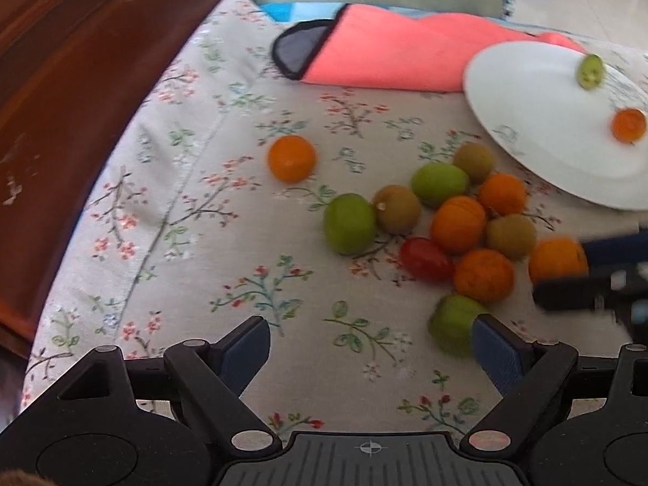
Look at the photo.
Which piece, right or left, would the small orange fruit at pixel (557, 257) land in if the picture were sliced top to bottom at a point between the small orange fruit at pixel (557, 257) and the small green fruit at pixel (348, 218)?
right
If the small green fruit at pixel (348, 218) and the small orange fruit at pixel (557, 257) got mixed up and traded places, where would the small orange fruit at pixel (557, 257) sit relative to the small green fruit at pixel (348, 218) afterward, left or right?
left
